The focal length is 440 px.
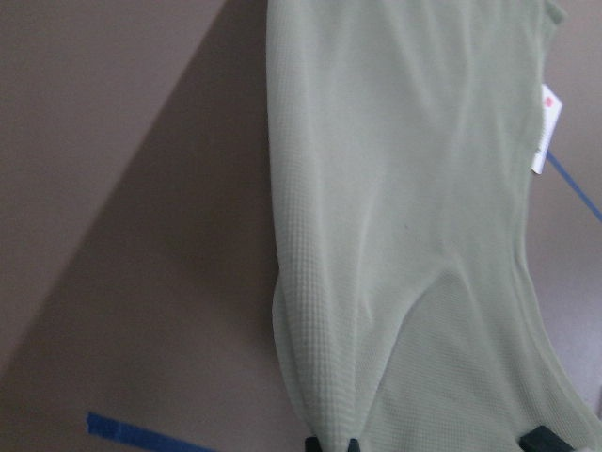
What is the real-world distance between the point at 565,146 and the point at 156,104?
0.509m

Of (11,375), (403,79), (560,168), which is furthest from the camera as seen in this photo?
(560,168)

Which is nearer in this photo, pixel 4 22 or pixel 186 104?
pixel 4 22

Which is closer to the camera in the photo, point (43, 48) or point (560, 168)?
point (43, 48)

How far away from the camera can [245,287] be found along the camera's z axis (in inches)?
12.10

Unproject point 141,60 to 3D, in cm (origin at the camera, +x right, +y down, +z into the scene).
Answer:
(-10.2, -10.7, 27.8)

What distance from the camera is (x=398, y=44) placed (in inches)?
14.69

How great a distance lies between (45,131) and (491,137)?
397 millimetres

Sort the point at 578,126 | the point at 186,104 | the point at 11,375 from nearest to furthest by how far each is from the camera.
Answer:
the point at 11,375 < the point at 186,104 < the point at 578,126

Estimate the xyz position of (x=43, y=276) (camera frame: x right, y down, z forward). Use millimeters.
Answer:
(-140, 26, 238)

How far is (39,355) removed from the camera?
0.234 meters

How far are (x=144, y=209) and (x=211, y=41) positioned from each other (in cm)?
12.6

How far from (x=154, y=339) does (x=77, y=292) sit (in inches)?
2.10

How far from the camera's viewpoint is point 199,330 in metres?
0.288

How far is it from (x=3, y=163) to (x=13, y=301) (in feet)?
0.244

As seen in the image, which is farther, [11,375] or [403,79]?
[403,79]

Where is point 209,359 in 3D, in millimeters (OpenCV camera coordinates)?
(-61, 87, 291)

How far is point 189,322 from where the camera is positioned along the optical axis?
0.284 metres

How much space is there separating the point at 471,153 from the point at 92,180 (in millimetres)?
335

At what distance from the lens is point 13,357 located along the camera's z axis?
0.748 feet

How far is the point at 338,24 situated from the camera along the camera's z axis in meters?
0.342

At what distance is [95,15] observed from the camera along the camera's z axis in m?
0.264

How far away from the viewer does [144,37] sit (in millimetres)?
279
